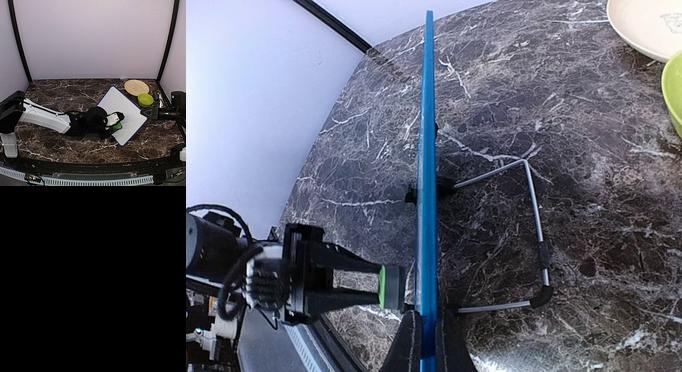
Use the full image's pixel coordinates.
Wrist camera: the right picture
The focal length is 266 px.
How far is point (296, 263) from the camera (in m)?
0.216
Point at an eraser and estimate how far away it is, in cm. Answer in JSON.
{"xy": [389, 287], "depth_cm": 20.7}
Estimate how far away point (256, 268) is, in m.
0.142
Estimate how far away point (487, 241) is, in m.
0.276
